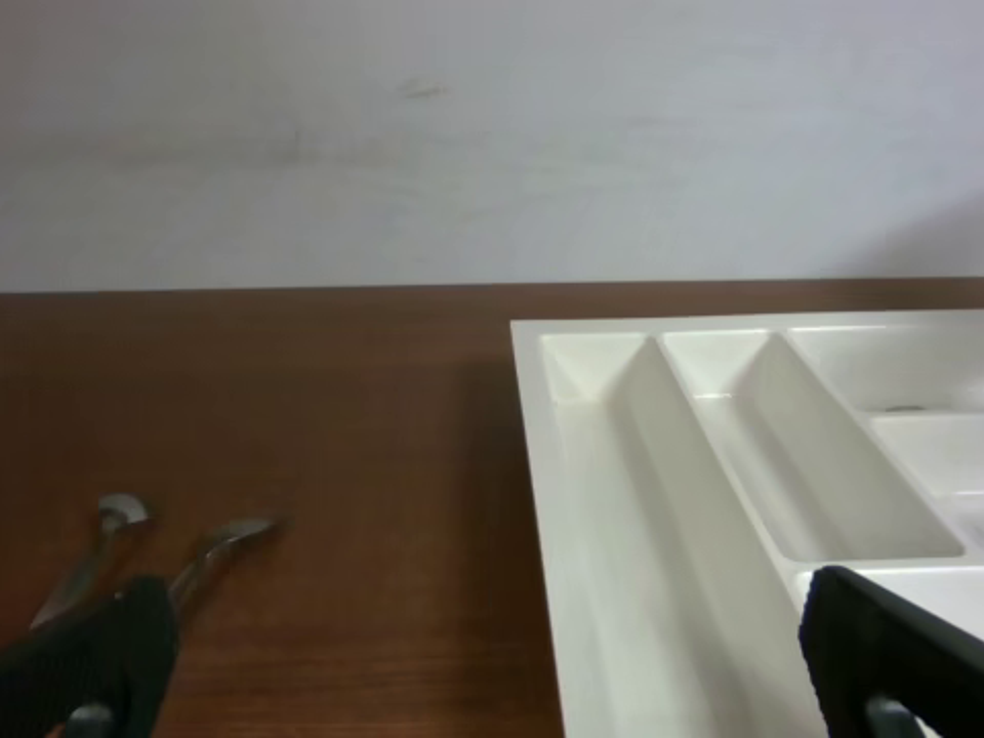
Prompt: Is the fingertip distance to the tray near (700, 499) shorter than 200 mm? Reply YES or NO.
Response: NO

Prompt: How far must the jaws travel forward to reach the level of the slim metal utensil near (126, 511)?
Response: 213 mm

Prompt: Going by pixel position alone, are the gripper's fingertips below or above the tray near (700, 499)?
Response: below

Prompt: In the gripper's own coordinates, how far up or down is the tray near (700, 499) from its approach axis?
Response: 131 mm down

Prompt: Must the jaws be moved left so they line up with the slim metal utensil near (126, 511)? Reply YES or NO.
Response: YES

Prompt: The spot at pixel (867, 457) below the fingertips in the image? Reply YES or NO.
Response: NO

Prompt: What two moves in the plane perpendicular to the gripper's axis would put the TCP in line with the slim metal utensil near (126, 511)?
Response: 197 mm left, 151 mm down

